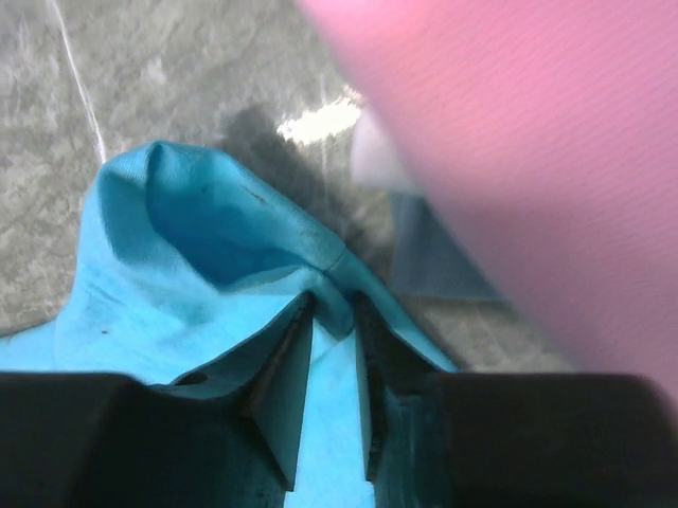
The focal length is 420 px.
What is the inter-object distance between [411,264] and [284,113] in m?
0.06

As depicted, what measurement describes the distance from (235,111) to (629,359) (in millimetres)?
129

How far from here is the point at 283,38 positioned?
125 millimetres

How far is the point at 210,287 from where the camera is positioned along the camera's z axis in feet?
0.48

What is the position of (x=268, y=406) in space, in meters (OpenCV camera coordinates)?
(-0.013, 0.026, 0.069)

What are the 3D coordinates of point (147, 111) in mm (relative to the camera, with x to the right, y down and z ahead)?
(-73, -51, 150)

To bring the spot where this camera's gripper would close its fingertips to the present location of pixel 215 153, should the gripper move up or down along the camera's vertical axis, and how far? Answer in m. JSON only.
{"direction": "up", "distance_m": 0.051}

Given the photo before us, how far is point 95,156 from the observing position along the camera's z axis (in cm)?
16.5

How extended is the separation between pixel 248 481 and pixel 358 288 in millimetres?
86

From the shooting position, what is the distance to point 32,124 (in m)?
0.17

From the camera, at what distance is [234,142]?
145mm

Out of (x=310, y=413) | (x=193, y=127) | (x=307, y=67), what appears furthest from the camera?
(x=310, y=413)

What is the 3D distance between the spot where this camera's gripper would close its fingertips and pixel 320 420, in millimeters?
65

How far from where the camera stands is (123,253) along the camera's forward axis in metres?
0.14

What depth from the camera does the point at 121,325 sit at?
0.18 meters

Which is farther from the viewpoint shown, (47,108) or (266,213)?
(47,108)

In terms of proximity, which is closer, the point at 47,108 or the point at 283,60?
the point at 283,60

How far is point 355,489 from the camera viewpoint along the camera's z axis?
0.19 metres

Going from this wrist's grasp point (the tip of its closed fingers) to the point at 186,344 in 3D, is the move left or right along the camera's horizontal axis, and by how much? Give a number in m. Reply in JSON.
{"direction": "left", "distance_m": 0.062}

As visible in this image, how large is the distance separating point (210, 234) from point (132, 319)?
0.194ft

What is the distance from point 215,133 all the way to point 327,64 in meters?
0.05

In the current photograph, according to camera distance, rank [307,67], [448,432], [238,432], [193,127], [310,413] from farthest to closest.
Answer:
[310,413] > [193,127] > [307,67] > [238,432] > [448,432]

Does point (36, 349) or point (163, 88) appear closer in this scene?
point (163, 88)

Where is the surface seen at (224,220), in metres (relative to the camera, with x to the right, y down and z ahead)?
(-0.043, -0.011, 0.144)

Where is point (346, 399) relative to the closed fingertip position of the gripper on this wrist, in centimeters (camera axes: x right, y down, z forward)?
(0.5, 4.3, 2.4)

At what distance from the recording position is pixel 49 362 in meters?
0.22

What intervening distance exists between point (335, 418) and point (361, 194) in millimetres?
101
